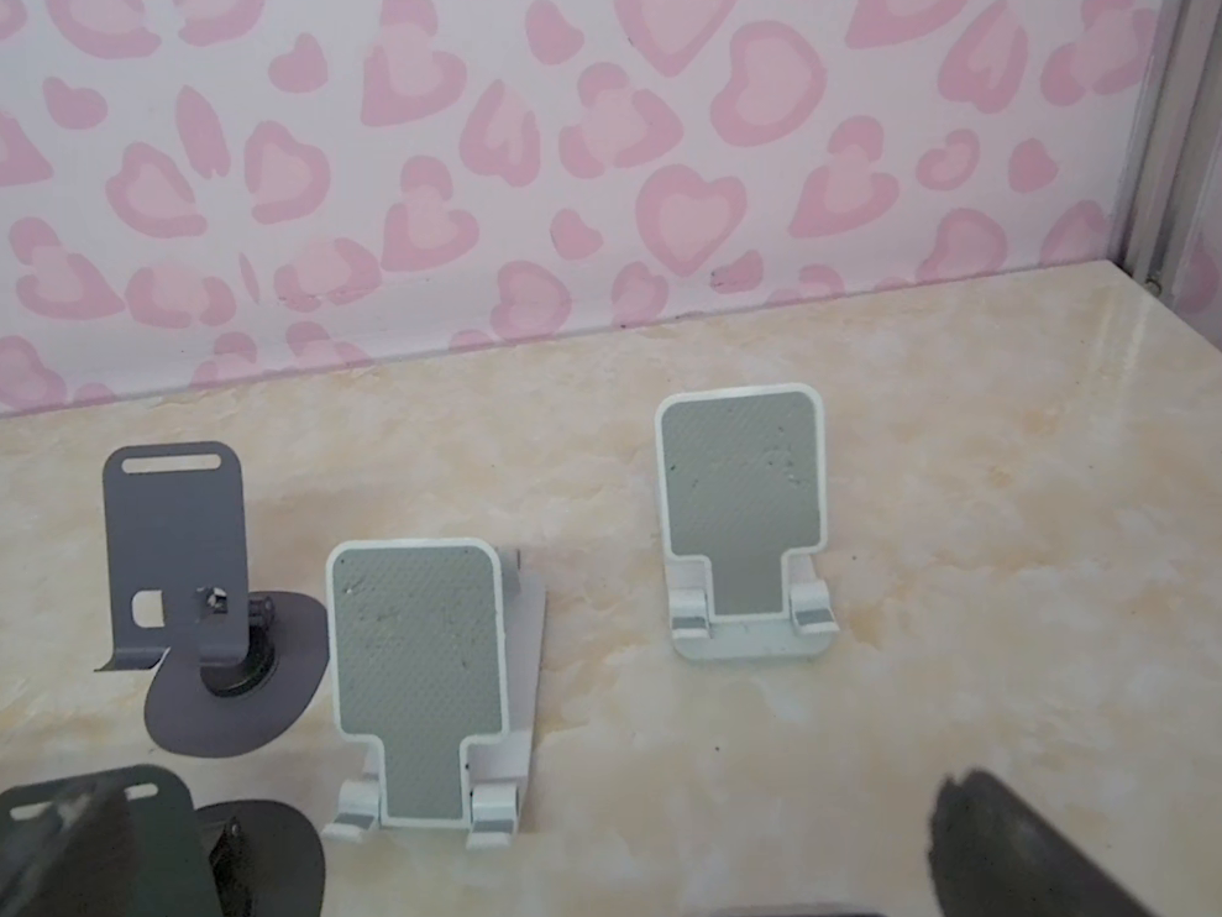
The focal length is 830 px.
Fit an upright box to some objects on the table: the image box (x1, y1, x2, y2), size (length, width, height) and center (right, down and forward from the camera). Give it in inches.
- white phone stand: [324, 539, 545, 848], [4.2, 2.8, 3.5], [-2.5, 2.6, 12.9] in
- white phone stand: [656, 384, 839, 660], [2.6, 2.0, 3.7], [2.1, 1.0, 13.9] in

